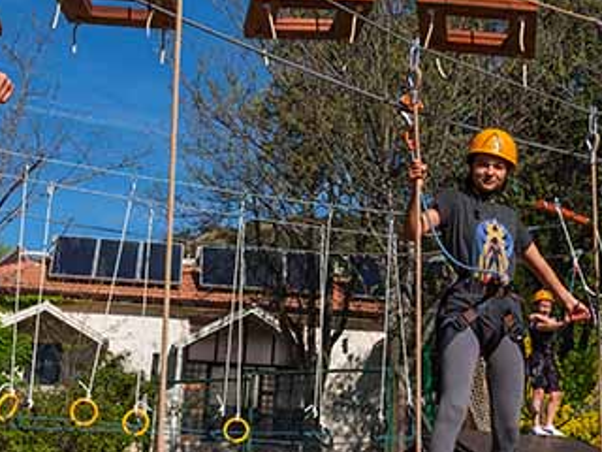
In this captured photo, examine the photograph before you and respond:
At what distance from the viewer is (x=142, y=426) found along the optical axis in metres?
10.9

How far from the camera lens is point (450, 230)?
414cm

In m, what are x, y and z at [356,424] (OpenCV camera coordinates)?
(0.96, 3.35, 17.94)

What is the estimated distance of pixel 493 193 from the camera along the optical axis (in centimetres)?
433

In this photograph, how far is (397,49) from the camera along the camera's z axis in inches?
585

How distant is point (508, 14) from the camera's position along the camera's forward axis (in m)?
4.49

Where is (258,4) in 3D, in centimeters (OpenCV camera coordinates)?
(-17, -91, 444)

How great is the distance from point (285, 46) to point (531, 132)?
12.8ft

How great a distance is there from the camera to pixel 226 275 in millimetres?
20497

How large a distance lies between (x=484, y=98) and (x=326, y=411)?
20.7 ft

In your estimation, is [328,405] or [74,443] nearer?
[74,443]

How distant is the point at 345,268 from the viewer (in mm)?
17618

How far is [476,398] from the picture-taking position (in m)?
10.7

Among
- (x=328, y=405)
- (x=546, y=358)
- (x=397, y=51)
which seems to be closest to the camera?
(x=546, y=358)

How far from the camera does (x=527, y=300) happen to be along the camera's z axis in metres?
14.2

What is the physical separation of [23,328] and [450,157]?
28.1 ft

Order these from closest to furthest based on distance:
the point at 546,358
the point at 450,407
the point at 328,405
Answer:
the point at 450,407, the point at 546,358, the point at 328,405

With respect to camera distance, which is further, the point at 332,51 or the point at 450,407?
the point at 332,51

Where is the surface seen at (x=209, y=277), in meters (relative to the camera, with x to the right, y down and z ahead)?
(-1.72, 1.00, 20.64)

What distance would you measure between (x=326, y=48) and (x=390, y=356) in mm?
4678

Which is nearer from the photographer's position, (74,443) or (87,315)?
(74,443)

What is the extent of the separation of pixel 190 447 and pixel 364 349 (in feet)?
14.3

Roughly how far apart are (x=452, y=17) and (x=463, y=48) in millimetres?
163
